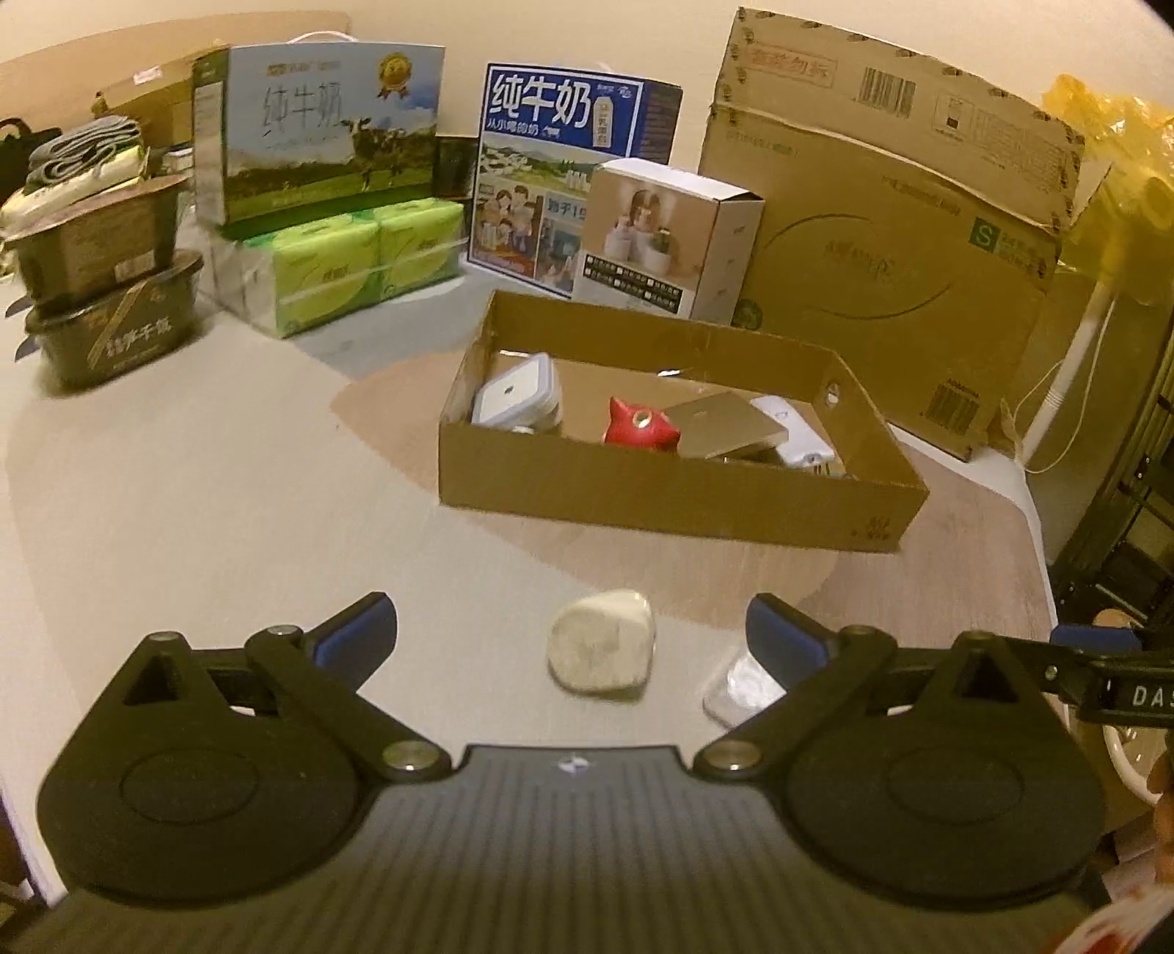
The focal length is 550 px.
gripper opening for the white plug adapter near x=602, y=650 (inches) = 2.0
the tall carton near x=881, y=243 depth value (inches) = 17.8
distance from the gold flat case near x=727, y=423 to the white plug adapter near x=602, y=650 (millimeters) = 226
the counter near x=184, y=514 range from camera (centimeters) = 29.1
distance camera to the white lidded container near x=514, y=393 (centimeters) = 37.4
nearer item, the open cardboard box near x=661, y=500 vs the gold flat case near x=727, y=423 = open cardboard box
